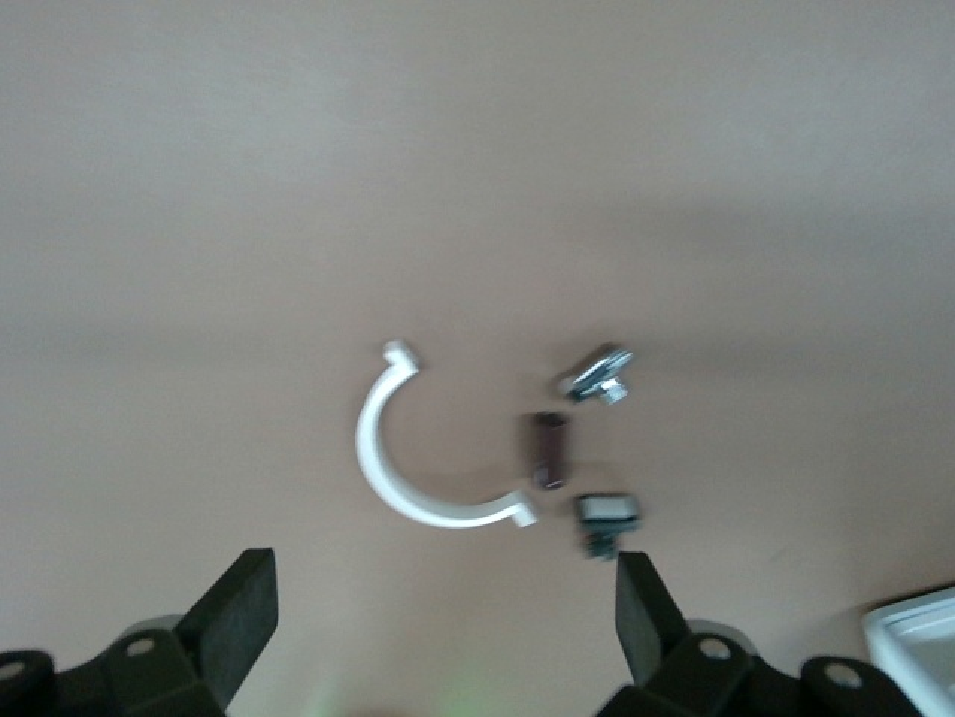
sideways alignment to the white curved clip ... Left 34 millimetres
